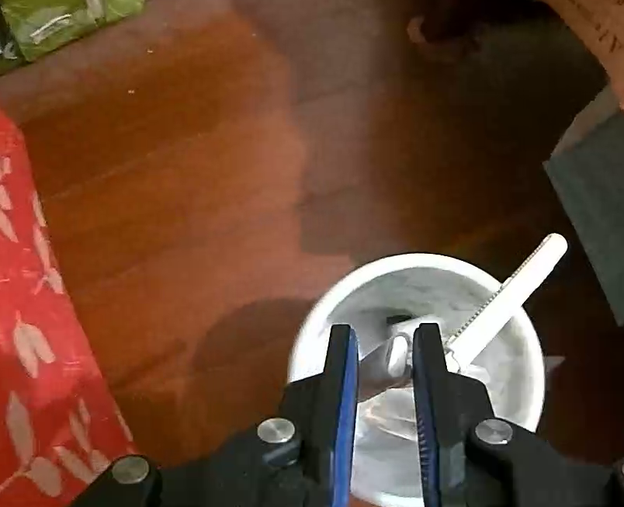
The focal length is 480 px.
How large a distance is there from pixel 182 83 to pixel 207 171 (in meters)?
0.126

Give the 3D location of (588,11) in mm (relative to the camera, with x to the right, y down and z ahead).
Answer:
(203, -183, 280)

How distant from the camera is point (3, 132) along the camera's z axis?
418 mm

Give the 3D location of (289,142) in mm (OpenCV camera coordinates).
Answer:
(-28, -128, 545)

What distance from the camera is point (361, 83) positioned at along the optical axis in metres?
0.573

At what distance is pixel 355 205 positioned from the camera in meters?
0.535

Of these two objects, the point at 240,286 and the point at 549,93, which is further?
the point at 549,93

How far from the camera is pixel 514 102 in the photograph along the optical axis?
0.587 m

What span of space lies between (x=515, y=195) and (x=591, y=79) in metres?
0.267

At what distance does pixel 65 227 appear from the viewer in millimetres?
499

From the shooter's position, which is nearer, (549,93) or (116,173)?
(116,173)

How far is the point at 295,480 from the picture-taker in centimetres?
7.5

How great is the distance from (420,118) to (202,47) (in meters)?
0.296

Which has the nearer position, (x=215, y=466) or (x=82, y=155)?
(x=215, y=466)

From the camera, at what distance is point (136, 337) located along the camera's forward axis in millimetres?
480

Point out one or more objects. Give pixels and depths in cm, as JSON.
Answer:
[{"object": "white plastic knife", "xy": [510, 299], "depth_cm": 15.9}]

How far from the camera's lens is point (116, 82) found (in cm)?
54.3

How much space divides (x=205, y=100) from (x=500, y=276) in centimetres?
41.3
